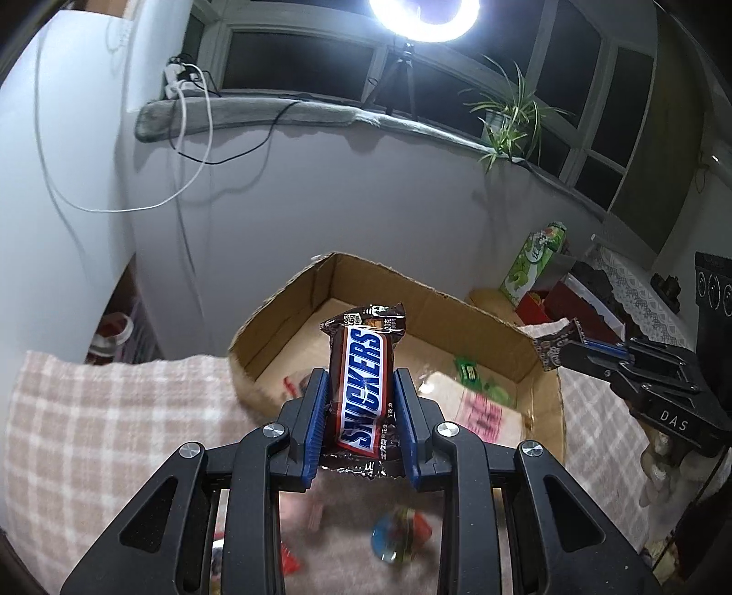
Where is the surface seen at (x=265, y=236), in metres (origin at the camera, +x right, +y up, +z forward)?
(-0.208, 0.146, 0.575)

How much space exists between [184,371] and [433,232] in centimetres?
64.1

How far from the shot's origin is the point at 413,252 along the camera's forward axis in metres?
0.72

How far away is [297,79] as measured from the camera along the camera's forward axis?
0.91m

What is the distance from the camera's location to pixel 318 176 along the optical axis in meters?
0.52

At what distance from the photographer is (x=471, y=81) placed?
1.01 m

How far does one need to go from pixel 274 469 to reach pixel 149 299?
28.73 inches

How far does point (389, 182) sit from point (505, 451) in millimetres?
585

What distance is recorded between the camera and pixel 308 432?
7.9cm

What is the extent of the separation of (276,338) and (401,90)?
22.92 inches

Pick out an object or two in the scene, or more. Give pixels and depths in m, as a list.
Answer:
- cardboard box [284,316]: 0.238 m

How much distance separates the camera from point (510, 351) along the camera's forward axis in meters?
0.26

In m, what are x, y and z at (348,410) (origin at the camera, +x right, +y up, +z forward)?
(-0.005, -0.040, 0.101)

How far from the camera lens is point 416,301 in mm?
281

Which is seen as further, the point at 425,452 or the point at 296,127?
the point at 296,127

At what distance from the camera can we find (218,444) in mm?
171

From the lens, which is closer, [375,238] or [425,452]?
[425,452]
